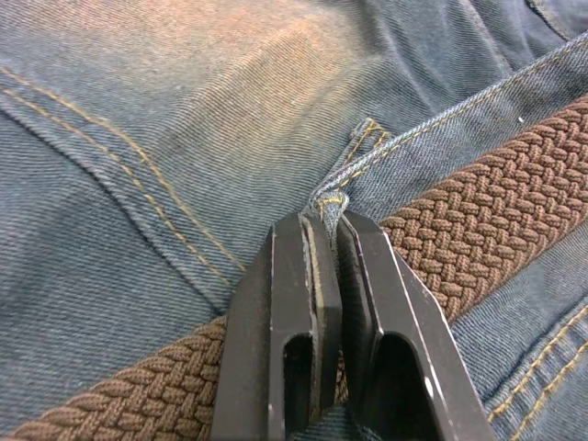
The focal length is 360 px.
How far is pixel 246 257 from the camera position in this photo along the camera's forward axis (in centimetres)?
9.5

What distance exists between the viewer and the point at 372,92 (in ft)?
0.42

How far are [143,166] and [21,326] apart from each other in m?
0.04

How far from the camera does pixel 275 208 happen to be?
10.3 centimetres

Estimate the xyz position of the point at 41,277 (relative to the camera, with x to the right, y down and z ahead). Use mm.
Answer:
(-56, 13, 80)

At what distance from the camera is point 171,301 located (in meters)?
0.09

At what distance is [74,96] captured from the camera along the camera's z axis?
100 mm

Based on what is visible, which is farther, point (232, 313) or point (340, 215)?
point (340, 215)

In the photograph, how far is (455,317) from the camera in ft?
0.28

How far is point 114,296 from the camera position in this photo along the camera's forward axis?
3.30 inches

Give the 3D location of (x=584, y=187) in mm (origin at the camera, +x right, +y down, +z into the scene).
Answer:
(83, -9, 101)

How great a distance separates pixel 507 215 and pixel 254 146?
7.3 centimetres

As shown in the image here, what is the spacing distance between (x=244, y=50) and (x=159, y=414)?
0.358 feet

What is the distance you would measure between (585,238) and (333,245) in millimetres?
92

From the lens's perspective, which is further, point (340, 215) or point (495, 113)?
point (495, 113)

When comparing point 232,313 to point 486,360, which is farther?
point 486,360

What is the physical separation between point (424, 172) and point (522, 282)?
43 millimetres

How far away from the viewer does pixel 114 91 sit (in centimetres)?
10.5

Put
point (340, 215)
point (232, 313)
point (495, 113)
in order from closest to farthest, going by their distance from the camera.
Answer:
point (232, 313) → point (340, 215) → point (495, 113)

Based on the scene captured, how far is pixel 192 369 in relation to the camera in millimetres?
72

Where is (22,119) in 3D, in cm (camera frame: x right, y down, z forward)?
(-7.0, -2.6, 9.2)

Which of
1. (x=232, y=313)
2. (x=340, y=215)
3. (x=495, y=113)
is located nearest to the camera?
(x=232, y=313)

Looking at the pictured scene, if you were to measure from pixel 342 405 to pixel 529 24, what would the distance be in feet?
0.62
